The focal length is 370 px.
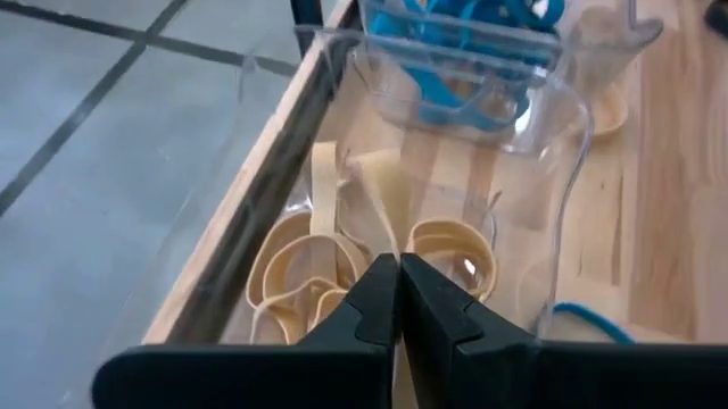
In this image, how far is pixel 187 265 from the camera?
0.23 metres

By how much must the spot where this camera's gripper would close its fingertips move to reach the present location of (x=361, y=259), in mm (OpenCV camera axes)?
(-13, 12, 108)

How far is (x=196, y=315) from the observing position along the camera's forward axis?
0.21 m

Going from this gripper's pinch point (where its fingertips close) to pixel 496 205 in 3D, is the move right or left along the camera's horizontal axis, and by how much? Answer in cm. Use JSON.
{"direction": "right", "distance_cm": 8.2}

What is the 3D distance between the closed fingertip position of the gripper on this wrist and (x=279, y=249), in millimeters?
133

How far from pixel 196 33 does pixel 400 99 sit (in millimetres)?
1724

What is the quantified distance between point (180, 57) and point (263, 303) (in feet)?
5.70

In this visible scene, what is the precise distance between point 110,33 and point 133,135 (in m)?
0.67

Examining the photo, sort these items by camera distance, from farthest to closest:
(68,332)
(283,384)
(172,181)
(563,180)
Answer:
1. (172,181)
2. (68,332)
3. (563,180)
4. (283,384)

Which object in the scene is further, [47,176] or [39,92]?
[39,92]

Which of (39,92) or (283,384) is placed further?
(39,92)

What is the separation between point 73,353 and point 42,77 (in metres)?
1.24

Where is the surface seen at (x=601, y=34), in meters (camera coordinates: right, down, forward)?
(0.208, -0.154, 0.323)

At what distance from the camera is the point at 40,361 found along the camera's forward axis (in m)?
1.05

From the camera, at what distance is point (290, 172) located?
0.866 feet

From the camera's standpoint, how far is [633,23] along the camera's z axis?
0.34 meters

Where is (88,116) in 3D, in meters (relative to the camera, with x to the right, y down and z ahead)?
(-1.114, -0.365, 1.459)

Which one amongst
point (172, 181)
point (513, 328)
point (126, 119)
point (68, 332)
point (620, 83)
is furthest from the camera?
point (126, 119)

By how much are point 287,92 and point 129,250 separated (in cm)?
116.3

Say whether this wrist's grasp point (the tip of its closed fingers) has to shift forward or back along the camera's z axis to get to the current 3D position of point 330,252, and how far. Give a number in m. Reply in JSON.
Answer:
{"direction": "forward", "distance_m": 0.110}

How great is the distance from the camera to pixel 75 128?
1.43 meters

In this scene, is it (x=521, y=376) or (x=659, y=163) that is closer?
(x=521, y=376)

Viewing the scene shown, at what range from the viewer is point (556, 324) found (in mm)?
222

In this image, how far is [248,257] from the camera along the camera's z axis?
23.2cm

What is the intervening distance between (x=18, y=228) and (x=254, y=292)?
1520 millimetres

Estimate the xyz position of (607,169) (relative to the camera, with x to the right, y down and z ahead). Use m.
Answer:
(0.178, -0.028, 0.270)

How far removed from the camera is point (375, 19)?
241 mm
